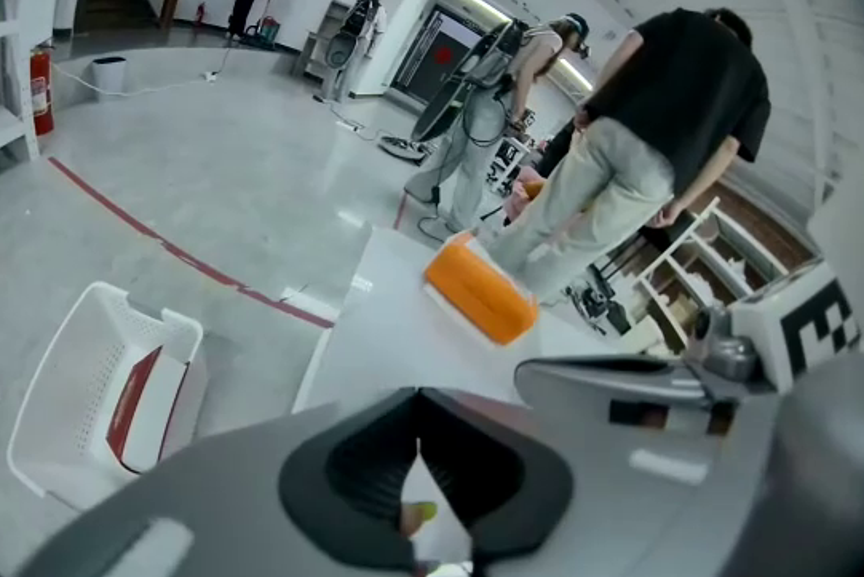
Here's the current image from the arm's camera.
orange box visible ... yes
